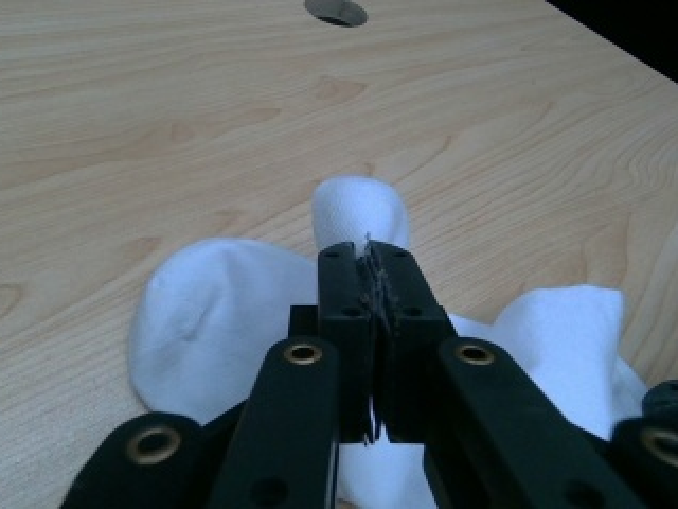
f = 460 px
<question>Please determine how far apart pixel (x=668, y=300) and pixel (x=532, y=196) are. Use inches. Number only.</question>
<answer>3.3</answer>
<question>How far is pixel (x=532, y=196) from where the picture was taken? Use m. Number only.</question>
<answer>0.263</answer>
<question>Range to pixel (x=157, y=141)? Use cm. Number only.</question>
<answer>21.8</answer>
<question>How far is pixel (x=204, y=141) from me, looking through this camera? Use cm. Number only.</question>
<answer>22.6</answer>
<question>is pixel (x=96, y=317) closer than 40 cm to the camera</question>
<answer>Yes.</answer>
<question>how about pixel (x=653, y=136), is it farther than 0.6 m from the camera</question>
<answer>No.</answer>
